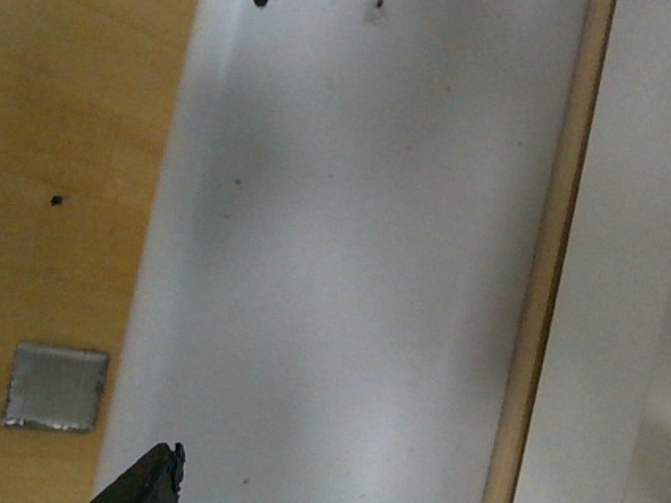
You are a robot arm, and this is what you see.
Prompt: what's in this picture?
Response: a close view of a pale, smooth panel or tray with a few dark specks, a long tan strip along its right side, and a small grey square on a wooden surface to the left.

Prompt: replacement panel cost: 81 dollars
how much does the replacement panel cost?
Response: the replacement panel costs 81 dollars.

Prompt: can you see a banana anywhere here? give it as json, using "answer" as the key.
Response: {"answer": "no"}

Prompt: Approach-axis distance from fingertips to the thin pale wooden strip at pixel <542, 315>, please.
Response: 157 millimetres

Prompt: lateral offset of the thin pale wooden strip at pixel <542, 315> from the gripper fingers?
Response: Right 70 millimetres

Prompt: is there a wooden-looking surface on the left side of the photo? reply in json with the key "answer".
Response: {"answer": "yes"}

